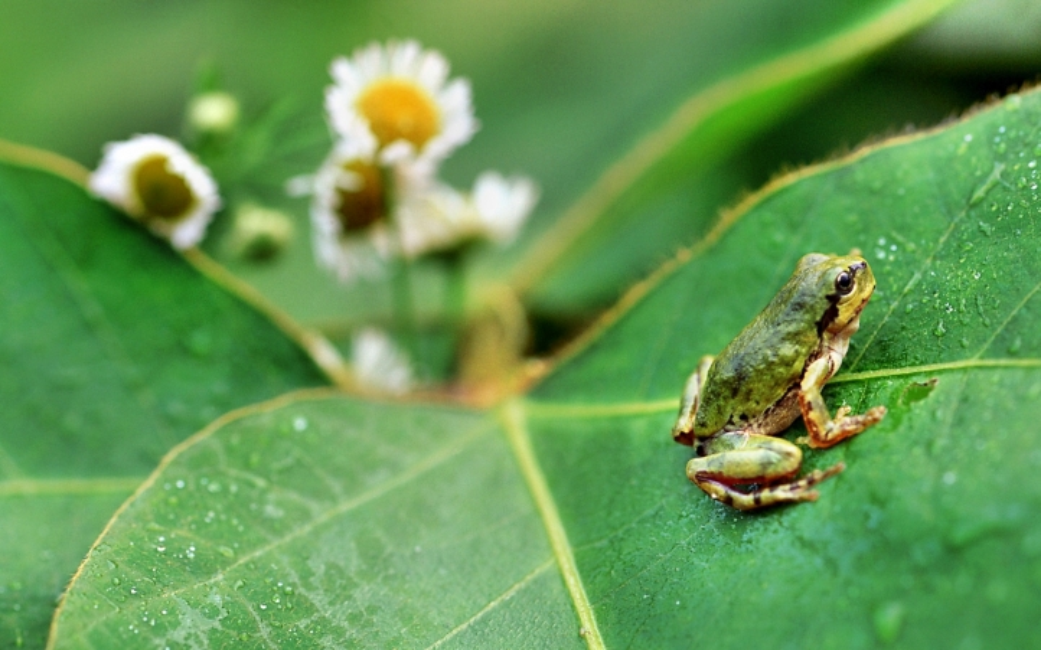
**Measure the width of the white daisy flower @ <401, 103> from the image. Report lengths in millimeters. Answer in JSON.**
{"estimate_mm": 18}

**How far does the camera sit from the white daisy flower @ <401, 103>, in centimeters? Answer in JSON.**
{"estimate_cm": 16.6}

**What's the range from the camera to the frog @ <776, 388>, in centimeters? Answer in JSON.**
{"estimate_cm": 13.3}

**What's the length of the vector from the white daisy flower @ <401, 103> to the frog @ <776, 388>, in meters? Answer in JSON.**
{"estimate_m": 0.060}

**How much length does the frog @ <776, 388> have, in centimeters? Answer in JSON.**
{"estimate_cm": 2.7}

